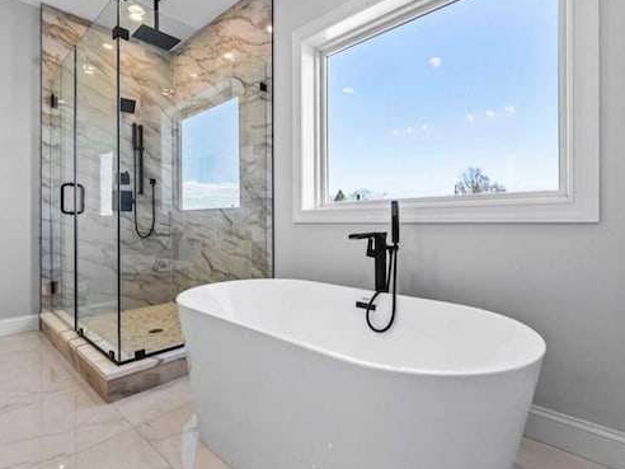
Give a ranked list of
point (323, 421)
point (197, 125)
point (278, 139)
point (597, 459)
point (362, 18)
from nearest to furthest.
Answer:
point (323, 421)
point (597, 459)
point (362, 18)
point (278, 139)
point (197, 125)

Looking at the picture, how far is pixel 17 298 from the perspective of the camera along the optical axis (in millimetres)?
2996

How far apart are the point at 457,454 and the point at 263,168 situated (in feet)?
7.14

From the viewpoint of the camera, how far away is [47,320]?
288 cm

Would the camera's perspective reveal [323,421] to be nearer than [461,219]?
Yes

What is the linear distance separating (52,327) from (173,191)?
1368 millimetres

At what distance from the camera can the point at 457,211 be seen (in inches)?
64.8

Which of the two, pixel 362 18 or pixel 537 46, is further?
pixel 362 18

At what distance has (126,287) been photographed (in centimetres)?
256

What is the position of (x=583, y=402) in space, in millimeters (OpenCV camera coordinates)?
(1061, 655, 1358)

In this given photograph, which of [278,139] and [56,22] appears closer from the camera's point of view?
[278,139]

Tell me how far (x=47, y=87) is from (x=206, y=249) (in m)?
1.95

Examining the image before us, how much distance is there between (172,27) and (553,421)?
12.0 ft

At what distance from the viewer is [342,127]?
2401 mm

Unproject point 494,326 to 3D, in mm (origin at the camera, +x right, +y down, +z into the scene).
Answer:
(666, 333, 1275)

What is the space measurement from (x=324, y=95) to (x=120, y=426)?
2.23 meters

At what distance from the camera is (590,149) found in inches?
51.2

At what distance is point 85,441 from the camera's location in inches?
60.6

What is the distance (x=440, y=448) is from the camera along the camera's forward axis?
849 mm

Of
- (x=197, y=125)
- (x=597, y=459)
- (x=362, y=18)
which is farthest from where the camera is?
(x=197, y=125)

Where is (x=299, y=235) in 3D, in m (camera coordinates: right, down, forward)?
(-0.09, 0.01, 2.39)

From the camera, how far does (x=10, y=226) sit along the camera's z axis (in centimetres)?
294

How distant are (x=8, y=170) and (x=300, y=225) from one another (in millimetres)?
2472
